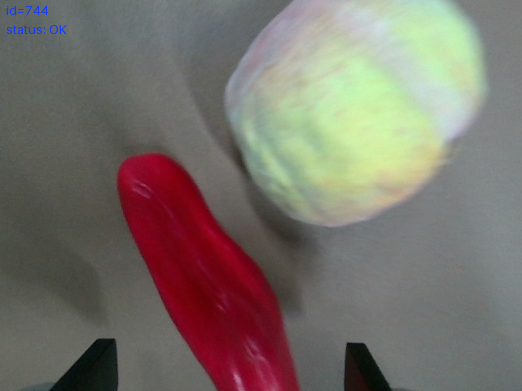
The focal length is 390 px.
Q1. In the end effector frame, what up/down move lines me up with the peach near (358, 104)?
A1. up: 3.9 in

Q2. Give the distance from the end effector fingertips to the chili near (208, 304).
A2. 1.4 in

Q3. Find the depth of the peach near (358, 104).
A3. 4.3 in

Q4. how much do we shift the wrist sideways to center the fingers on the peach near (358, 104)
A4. right: 1.6 in

